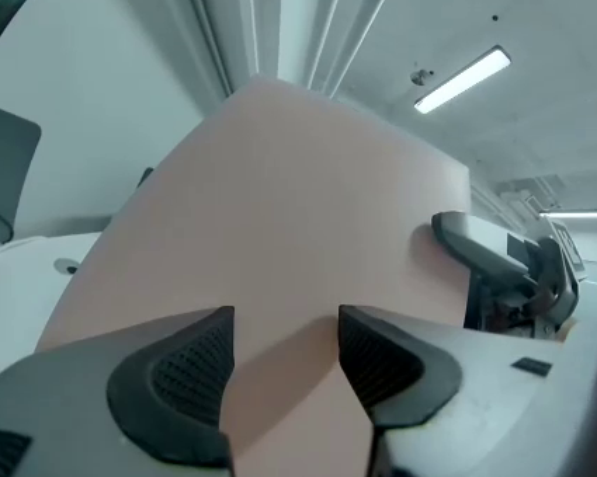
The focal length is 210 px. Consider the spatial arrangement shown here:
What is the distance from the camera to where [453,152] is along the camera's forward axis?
302.3cm

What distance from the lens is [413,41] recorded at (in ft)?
4.88

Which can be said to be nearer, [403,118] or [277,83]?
[277,83]

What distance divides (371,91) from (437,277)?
11.030ft

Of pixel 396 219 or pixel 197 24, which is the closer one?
pixel 396 219

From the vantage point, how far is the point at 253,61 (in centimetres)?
102.7

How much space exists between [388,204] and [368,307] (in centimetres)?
6.4

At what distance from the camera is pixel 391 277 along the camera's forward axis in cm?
11.7

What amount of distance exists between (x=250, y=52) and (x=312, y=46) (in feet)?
1.21

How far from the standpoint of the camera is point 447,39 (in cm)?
129.1

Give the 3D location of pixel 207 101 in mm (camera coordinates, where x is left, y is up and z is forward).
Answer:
(618, 911, 1165)

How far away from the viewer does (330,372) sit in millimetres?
104

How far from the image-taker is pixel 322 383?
101 millimetres

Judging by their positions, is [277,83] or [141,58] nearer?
[277,83]

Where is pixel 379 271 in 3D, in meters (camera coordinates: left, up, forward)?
(-0.046, -0.019, 0.117)

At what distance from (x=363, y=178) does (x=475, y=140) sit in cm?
383.2

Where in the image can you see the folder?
[271, 209]

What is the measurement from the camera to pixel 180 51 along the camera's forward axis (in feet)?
2.17
